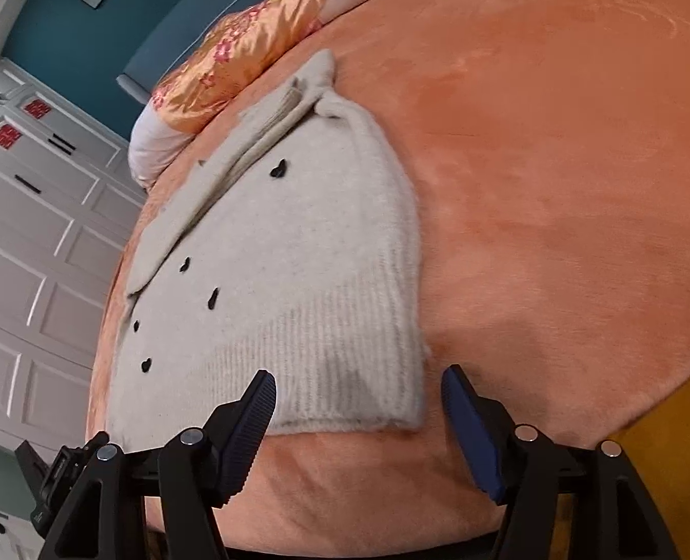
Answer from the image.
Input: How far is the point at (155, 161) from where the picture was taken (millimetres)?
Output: 991 millimetres
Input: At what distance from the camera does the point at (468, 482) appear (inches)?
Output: 3.7 inches
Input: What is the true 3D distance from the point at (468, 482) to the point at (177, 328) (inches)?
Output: 11.1 inches
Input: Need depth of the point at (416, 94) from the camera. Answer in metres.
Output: 0.223 metres
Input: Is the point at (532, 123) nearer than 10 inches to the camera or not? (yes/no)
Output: yes
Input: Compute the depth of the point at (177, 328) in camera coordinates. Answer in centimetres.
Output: 28.0 centimetres
